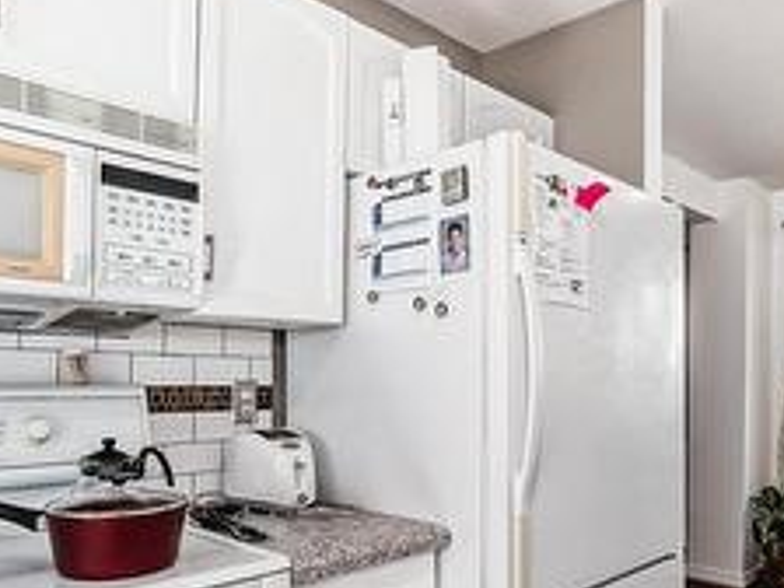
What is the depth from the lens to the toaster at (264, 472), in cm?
172.9
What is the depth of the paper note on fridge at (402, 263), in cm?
168.7
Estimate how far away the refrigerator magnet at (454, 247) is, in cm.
157.2
